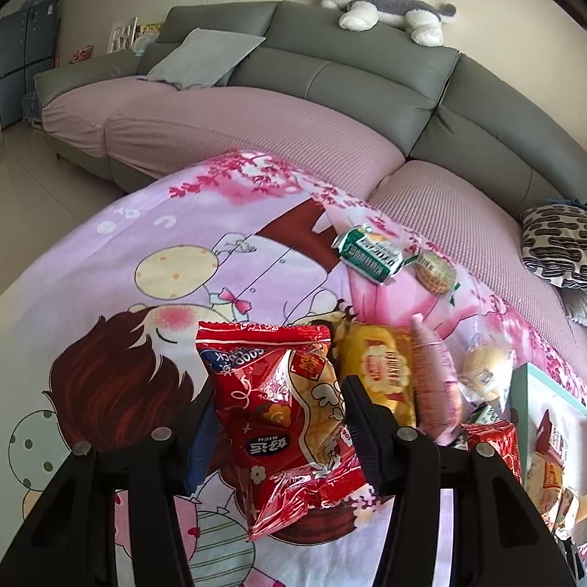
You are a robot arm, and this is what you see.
With +z pointing forward from the camera, does the green snack packet at (366, 251) have the lesser z coordinate compared with the red crinkled packet at (278, 400)? No
If the cartoon-print cloth at (85, 349) must end up exactly halfway across the photo, which way does it travel, right or left? Right
